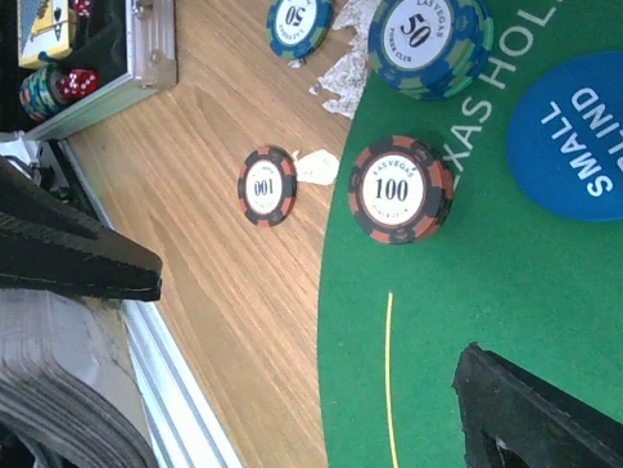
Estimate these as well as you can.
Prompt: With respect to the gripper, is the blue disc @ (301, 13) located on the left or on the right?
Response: Going by the photo, right.

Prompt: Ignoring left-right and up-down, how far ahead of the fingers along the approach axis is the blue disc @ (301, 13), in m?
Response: Around 0.176 m forward.

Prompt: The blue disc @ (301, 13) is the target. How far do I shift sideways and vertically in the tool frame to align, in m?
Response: It's 0.024 m right and 0.050 m up.

